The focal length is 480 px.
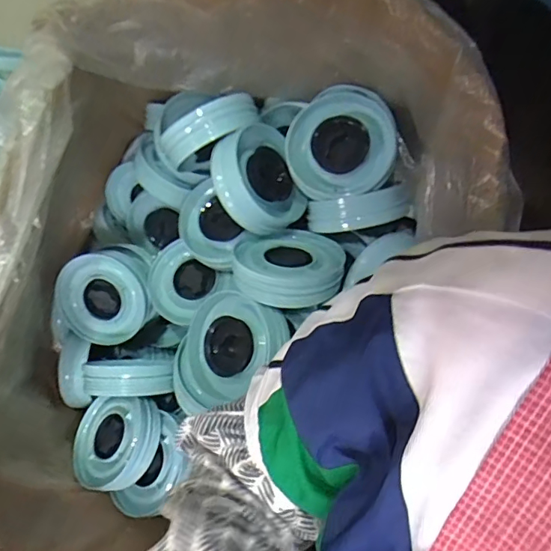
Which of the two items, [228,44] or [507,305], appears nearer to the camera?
[507,305]

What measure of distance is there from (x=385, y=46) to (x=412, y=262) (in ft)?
1.383

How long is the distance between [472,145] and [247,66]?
34.7 cm

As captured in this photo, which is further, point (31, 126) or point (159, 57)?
point (159, 57)

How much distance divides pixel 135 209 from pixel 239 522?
1.882ft

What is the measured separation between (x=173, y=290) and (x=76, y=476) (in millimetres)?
284

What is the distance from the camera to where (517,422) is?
17.0cm

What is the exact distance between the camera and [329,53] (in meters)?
0.613

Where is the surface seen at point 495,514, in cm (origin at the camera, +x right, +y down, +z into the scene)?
(8.0, 8.7, 17.4)

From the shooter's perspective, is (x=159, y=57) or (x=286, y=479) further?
(x=159, y=57)

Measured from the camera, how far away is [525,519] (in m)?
0.169

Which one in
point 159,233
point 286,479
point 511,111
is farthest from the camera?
point 511,111

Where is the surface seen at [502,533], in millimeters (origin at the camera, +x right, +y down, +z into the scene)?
(82, 93, 173)

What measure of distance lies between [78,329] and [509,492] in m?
0.652

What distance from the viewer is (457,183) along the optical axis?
0.474 metres

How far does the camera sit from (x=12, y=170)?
1.630ft

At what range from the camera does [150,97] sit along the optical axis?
75.7cm

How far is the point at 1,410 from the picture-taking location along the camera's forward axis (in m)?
0.547

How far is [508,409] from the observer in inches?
6.71

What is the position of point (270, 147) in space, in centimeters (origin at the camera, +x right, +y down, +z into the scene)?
(-0.6, -16.9, 63.1)

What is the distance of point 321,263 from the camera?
565mm

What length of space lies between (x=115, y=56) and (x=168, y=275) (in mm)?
290

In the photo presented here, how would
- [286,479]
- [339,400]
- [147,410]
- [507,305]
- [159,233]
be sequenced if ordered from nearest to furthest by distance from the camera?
[507,305] → [339,400] → [286,479] → [147,410] → [159,233]
